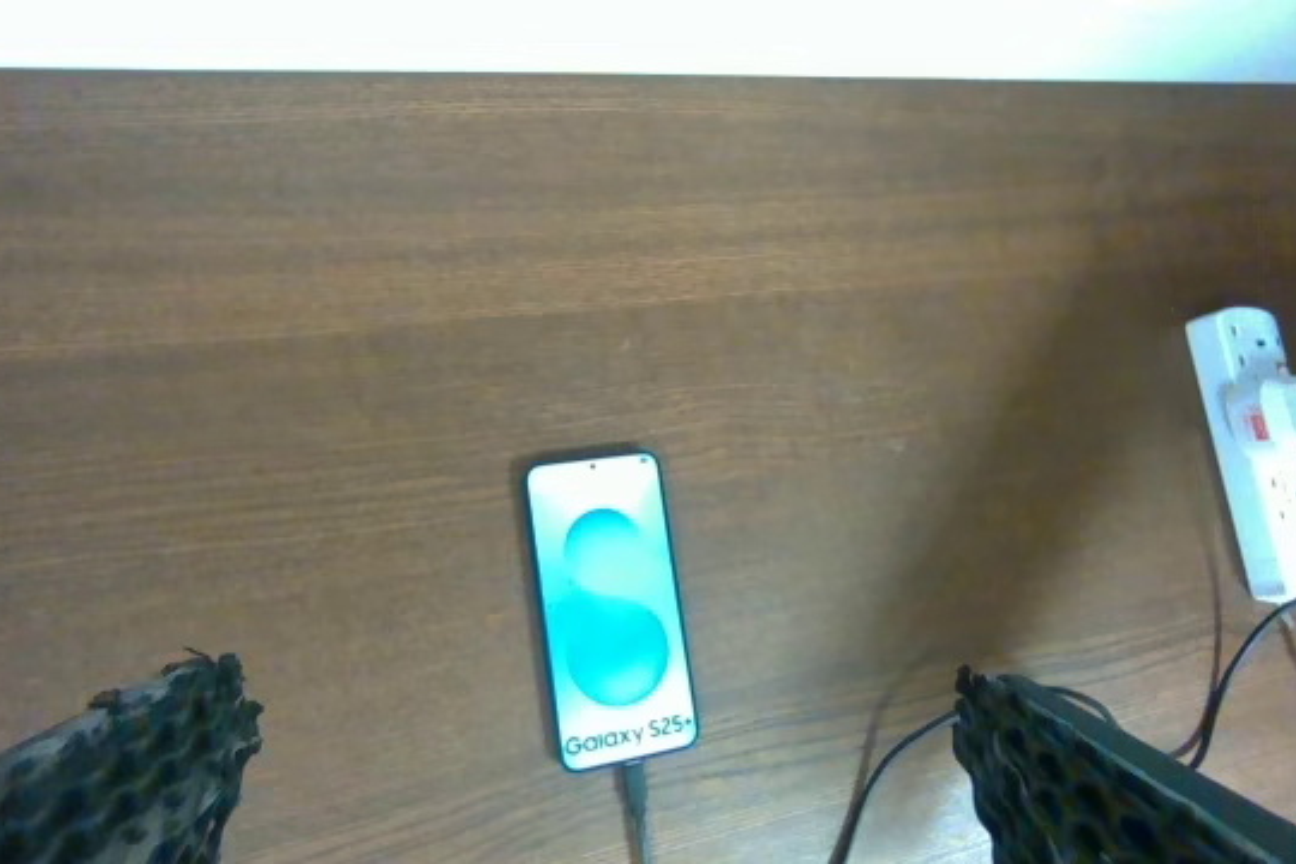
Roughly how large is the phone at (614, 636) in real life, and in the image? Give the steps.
Actual size ≈ 15.7 cm
Endpoints: (591, 459), (631, 758)
Size in the image = sqrt((631 - 591)^2 + (758 - 459)^2) = 302 px
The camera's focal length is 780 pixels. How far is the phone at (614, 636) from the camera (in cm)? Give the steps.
Distance = focal length * actual size / size in the image = 780 * 15.7 / 302 = 40.5 cm
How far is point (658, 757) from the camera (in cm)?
41.2
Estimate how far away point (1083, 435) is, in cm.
52.7
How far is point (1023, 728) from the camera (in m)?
0.088
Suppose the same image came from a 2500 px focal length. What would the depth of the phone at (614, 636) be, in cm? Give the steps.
Distance = focal length * actual size / size in the image = 2500 * 15.7 / 302 = 130.0 cm
